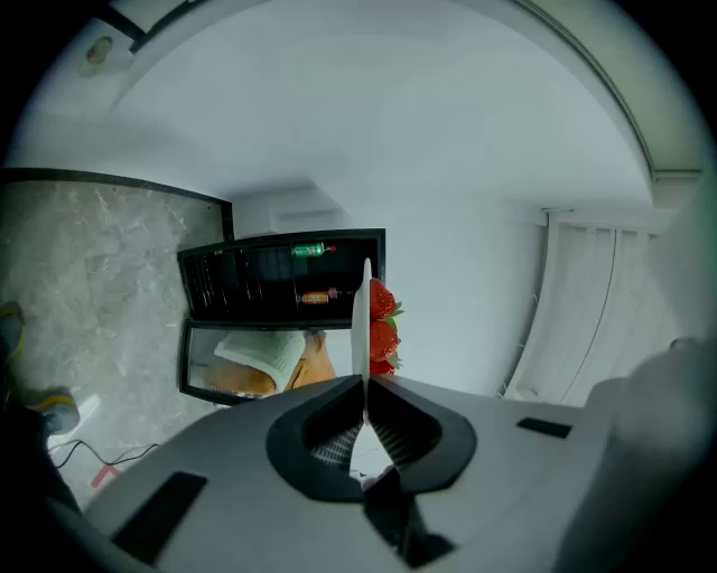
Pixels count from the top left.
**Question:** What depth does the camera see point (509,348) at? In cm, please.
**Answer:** It's about 135.9 cm away.

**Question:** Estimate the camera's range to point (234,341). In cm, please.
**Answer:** Close to 69.9 cm.

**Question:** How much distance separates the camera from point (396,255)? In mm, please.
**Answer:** Depth: 1099 mm.

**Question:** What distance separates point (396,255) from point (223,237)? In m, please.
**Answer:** That's roughly 1.218 m.

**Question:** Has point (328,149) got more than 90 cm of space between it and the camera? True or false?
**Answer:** false

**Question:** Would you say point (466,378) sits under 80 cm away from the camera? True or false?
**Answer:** false

